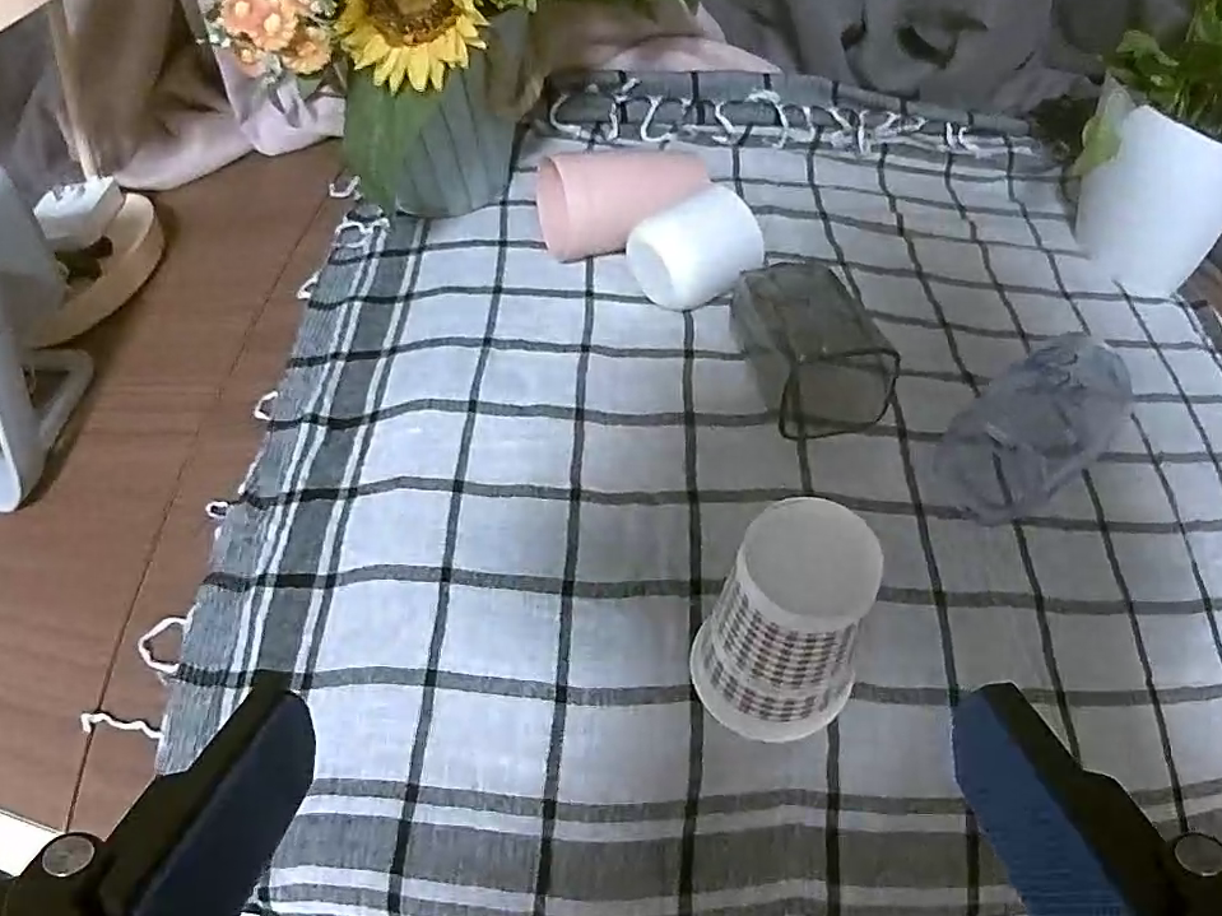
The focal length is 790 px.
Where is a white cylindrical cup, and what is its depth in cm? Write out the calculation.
Location: (688, 250)
Edges: (637, 281), (755, 218)
Apparent span = √((755 - 637)² + (281 - 218)²) = 134 px
Real span ≈ 8.2 cm
Depth = focal length · real span / apparent span = 790 · 8.2 / 134 = 48.3 cm
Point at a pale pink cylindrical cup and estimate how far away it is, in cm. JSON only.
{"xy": [589, 199], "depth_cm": 47.0}
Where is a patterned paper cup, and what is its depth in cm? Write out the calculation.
Location: (772, 652)
Edges: (722, 588), (854, 649)
Apparent span = √((854 - 722)² + (649 - 588)²) = 145 px
Real span ≈ 5.3 cm
Depth = focal length · real span / apparent span = 790 · 5.3 / 145 = 28.9 cm
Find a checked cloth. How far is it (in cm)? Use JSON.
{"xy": [511, 474], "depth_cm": 40.5}
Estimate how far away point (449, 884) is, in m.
0.28
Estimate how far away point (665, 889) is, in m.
0.28
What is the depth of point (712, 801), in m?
0.30
